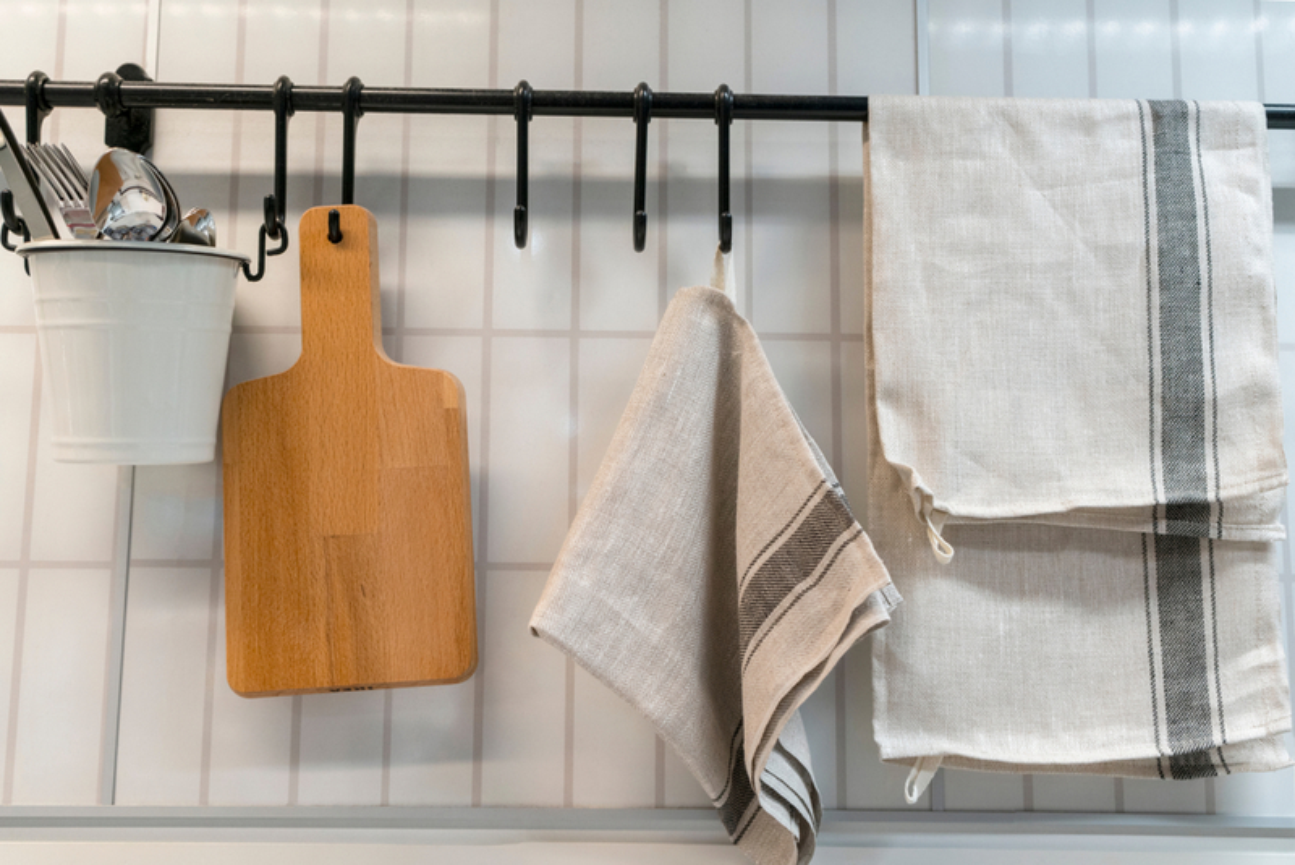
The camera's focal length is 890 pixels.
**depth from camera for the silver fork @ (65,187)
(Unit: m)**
0.520m

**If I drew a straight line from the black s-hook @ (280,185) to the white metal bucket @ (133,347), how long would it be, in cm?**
13.5cm

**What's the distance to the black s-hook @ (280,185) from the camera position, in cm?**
56.2cm

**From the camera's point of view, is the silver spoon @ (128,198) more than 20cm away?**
Yep

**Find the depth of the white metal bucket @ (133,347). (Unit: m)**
0.510m

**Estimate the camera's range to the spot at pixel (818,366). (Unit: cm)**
61.5cm

